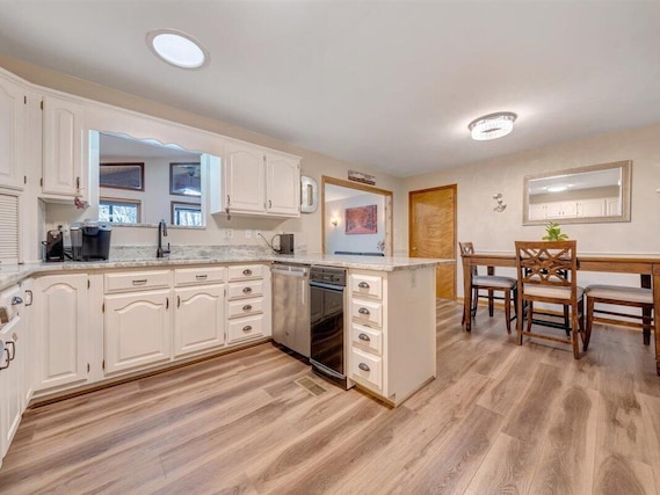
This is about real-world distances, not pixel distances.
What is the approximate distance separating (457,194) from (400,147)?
5.02 feet

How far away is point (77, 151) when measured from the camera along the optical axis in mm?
1854

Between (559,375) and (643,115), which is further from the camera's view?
(643,115)

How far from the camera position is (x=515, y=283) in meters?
2.98

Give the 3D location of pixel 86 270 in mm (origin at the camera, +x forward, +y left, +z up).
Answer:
(1674, 1562, -149)

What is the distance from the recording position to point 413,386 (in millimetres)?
1804

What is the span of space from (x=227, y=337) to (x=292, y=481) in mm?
1400

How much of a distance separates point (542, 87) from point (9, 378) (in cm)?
388

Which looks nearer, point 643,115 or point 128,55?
point 128,55

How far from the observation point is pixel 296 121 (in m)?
2.85

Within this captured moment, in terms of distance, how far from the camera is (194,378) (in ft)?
6.39

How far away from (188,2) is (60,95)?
1.16 meters

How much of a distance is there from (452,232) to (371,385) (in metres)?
3.60

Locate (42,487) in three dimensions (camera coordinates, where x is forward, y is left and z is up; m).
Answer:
(1.06, 1.17, -0.98)

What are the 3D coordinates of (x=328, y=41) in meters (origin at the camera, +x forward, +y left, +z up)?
(1.74, 0.01, 1.33)

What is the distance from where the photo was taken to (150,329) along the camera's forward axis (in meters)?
1.92

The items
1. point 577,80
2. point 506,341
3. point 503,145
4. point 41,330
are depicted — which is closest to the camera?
point 41,330

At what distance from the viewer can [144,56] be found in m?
1.83

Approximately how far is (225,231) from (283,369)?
157 cm

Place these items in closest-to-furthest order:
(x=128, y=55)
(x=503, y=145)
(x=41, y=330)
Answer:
1. (x=41, y=330)
2. (x=128, y=55)
3. (x=503, y=145)

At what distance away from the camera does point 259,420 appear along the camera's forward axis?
1.51 metres

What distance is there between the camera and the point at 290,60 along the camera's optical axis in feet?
6.27

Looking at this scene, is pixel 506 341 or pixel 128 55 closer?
pixel 128 55
